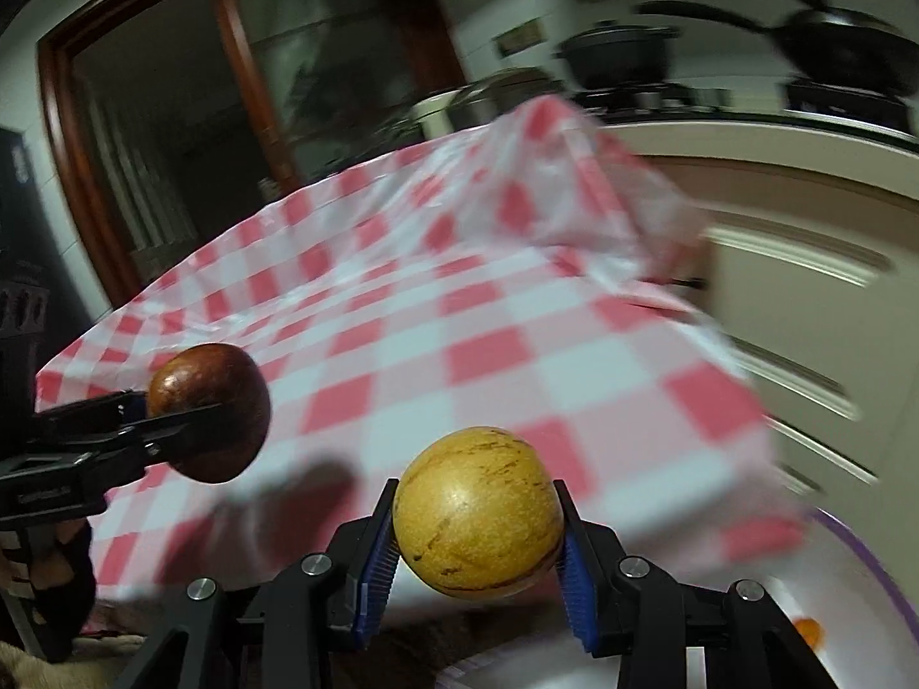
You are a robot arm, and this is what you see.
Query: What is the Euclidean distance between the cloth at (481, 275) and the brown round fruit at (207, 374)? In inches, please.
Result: 12.3
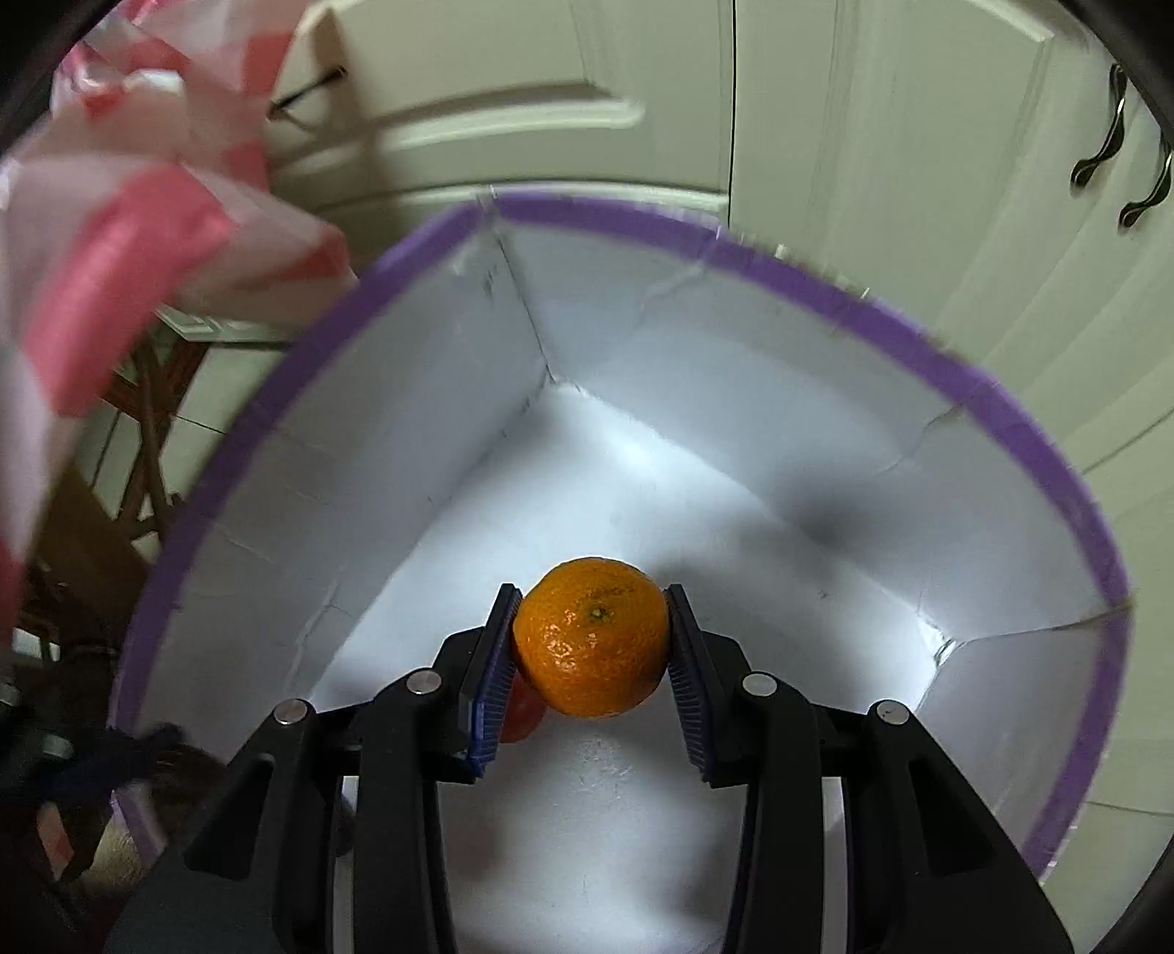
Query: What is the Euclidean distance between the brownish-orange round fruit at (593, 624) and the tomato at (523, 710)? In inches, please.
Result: 3.2
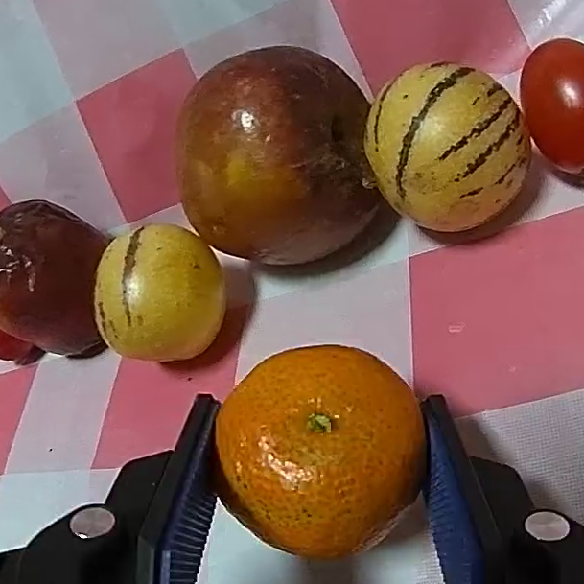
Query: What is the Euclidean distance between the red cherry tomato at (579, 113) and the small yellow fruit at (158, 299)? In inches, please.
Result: 5.1
